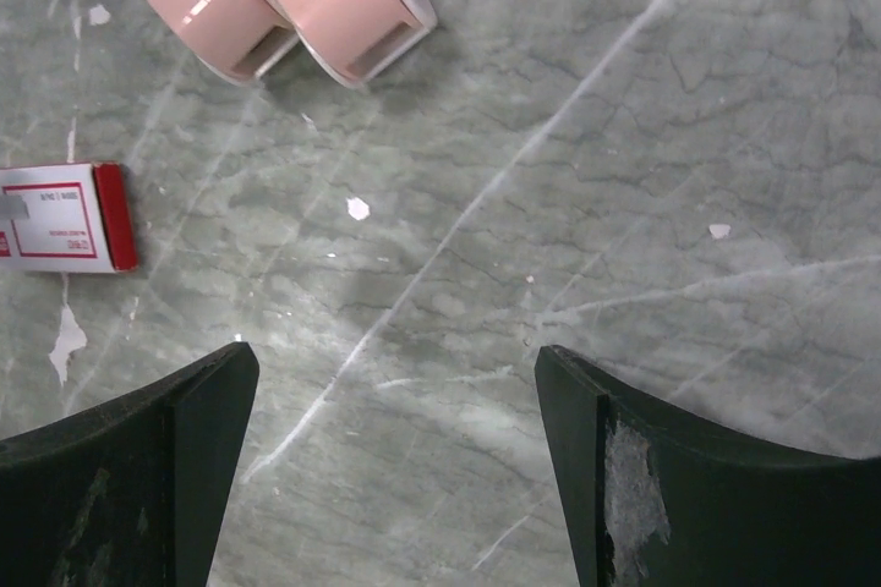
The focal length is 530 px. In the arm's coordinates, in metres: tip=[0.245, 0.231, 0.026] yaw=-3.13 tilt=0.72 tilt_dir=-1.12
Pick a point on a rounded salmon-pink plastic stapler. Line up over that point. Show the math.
Rounded salmon-pink plastic stapler: at (234, 31)
Going straight down, the gripper lands at: (417, 338)
Error right in the image: about -0.036 m
Error up in the image: about 0.085 m
Image right, in the arm's axes = (cos(yaw), sin(yaw)) = (cos(-3.13), sin(-3.13)) = (-1.000, -0.012)
Image up, in the arm's axes = (-sin(yaw), cos(yaw)) = (0.012, -1.000)
Move = error right * image right + error up * image up = -0.036 * (-1.000, -0.012) + 0.085 * (0.012, -1.000) = (0.037, -0.085) m
Goal = tip + move = (0.245, 0.231) + (0.037, -0.085) = (0.282, 0.146) m
Distance to move = sqrt(0.037^2 + (-0.085)^2) = 0.093 m
Lined up before the move (within 0.02 m)? 0.093 >= 0.02, so no
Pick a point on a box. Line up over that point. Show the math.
Box: at (49, 208)
Going straight down, the gripper lands at: (417, 338)
Error right in the image: about -0.135 m
Error up in the image: about 0.039 m
Image right, in the arm's axes = (cos(yaw), sin(yaw)) = (cos(-3.13), sin(-3.13)) = (-1.000, -0.012)
Image up, in the arm's axes = (-sin(yaw), cos(yaw)) = (0.012, -1.000)
Move = error right * image right + error up * image up = -0.135 * (-1.000, -0.012) + 0.039 * (0.012, -1.000) = (0.135, -0.037) m
Goal = tip + move = (0.245, 0.231) + (0.135, -0.037) = (0.380, 0.194) m
Distance to move = sqrt(0.135^2 + (-0.037)^2) = 0.140 m
Lined up before the move (within 0.02 m)? 0.140 >= 0.02, so no
